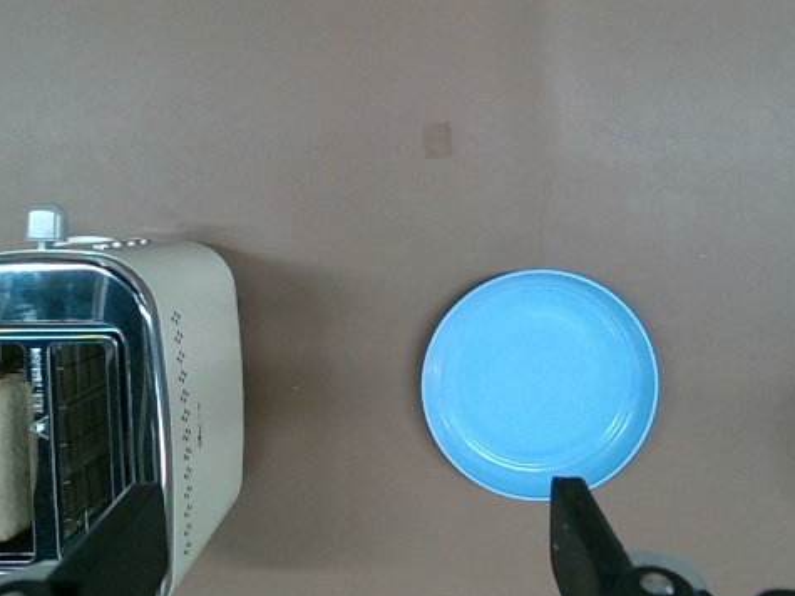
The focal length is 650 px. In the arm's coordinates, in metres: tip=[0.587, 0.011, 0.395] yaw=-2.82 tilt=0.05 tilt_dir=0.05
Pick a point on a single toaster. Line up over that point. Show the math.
Single toaster: pixel (79, 417)
Where the gripper would land: (415, 282)
Gap right in the picture ~ -0.225 m
Gap up in the picture ~ -0.068 m
Picture right, in the arm's axes = (cos(yaw), sin(yaw)) = (cos(-2.82), sin(-2.82)) = (-0.949, -0.316)
Picture up, in the arm's axes = (-sin(yaw), cos(yaw)) = (0.316, -0.949)
Move = gap right * picture right + gap up * picture up = -0.225 * (-0.949, -0.316) + (-0.068) * (0.316, -0.949) = (0.192, 0.136) m
Goal = tip + move = (0.587, 0.011) + (0.192, 0.136) = (0.779, 0.147) m
Distance to move = sqrt(0.192**2 + 0.136**2) = 0.235 m
Lined up before the move (within 0.02 m)? 0.235 >= 0.02, so no
